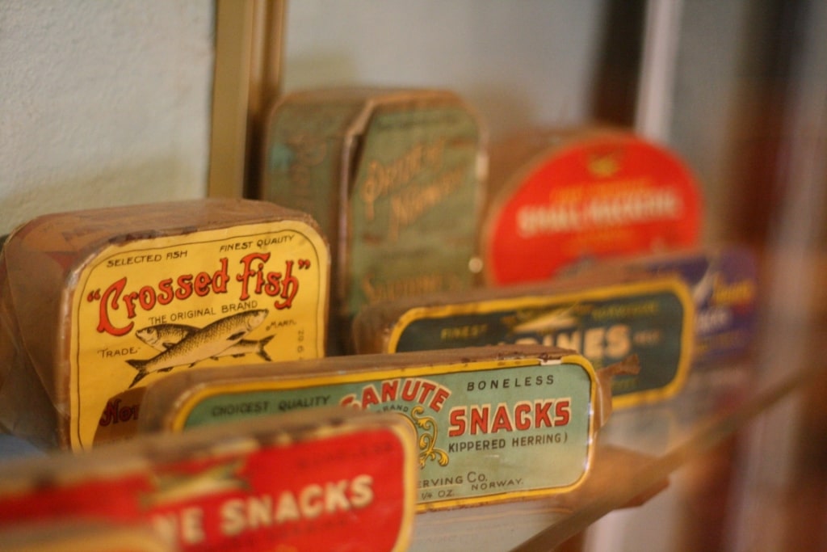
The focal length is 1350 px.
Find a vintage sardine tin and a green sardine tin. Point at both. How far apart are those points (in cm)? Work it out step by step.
Vintage sardine tin: at (554, 323), depth: about 37.7 cm
Green sardine tin: at (447, 417), depth: about 32.3 cm
Gap in the image plane: about 3.7 cm
Depth gap = 37.7 - 32.3 = 5.4 cm
Straight-line distance = sqrt(gap in the image plane^2 + depth gap^2) = sqrt(3.7^2 + 5.4^2) = 6.5 cm
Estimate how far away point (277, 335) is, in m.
0.34
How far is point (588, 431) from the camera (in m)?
0.34
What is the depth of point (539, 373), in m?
0.33
